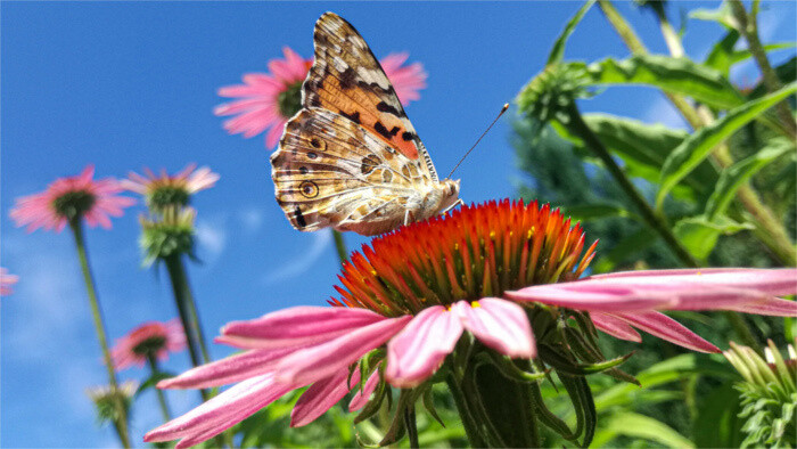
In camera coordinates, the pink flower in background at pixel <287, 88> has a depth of 0.329 m.
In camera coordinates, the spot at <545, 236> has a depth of 0.137 m.
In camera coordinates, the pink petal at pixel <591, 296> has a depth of 0.112 m.
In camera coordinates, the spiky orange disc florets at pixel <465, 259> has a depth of 0.128 m.
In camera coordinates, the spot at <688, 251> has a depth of 0.228 m.
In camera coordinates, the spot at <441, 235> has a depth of 0.135 m.
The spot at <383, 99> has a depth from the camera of 0.176 m.
